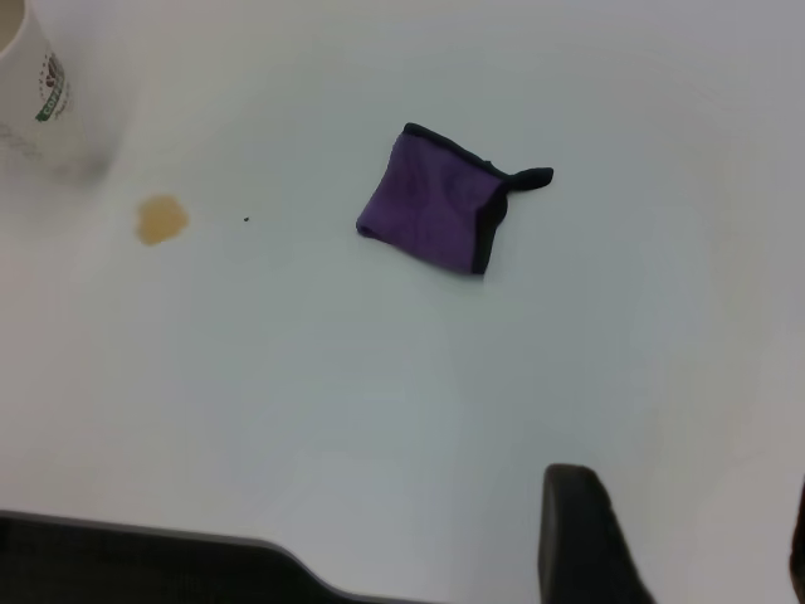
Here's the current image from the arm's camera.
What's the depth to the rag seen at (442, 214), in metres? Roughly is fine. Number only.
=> 0.59
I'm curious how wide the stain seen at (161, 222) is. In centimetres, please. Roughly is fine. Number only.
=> 4
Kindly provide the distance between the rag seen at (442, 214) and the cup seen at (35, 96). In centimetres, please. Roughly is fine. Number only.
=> 30
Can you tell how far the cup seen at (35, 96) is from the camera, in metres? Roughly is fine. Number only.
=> 0.52
